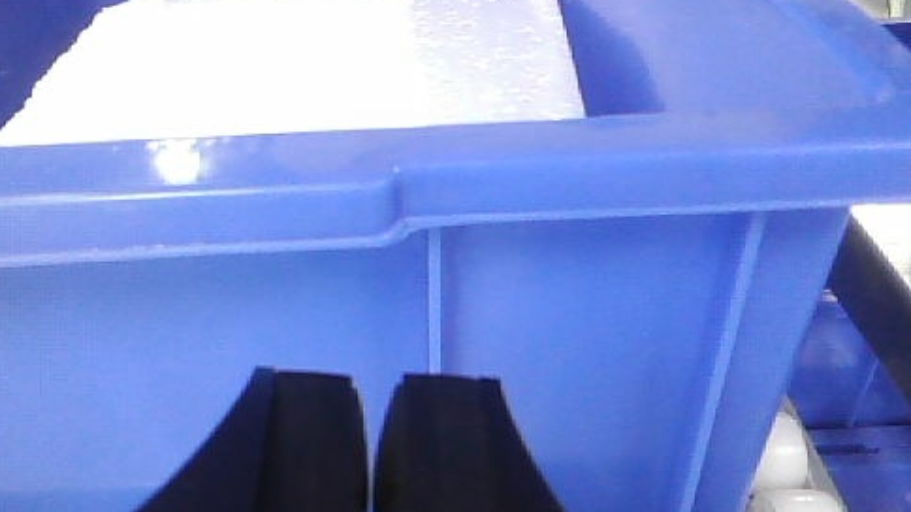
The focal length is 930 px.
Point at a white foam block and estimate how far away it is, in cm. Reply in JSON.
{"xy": [270, 63], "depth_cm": 43.0}
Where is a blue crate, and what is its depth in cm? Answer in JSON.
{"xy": [12, 332], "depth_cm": 21.1}
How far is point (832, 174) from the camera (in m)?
0.171
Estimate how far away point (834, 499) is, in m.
0.302
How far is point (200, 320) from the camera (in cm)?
21.0
